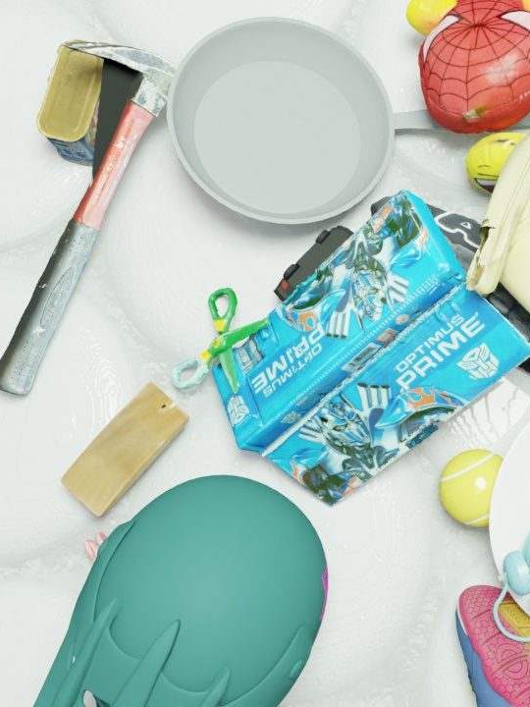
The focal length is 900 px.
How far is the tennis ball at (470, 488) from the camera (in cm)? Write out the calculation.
Edges: (483, 449), (466, 525)
Actual size ≈ 6.6 cm
Size in pixels = √((483 − 466)² + (525 − 449)²) = 78 px
Distance from the camera = focal length × actual size / size in pixels = 900 × 6.6 / 78 = 76.2 cm
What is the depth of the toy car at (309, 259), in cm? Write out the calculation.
Edges: (275, 295), (344, 226)
Actual size ≈ 8.7 cm
Size in pixels = √((344 − 275)² + (295 − 226)²) = 98 px
Distance from the camera = focal length × actual size / size in pixels = 900 × 8.7 / 98 = 79.9 cm
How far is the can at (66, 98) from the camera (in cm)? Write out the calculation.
Edges: (75, 49), (63, 158)
Actual size ≈ 10.1 cm
Size in pixels = √((75 − 63)² + (158 − 49)²) = 110 px
Distance from the camera = focal length × actual size / size in pixels = 900 × 10.1 / 110 = 82.6 cm
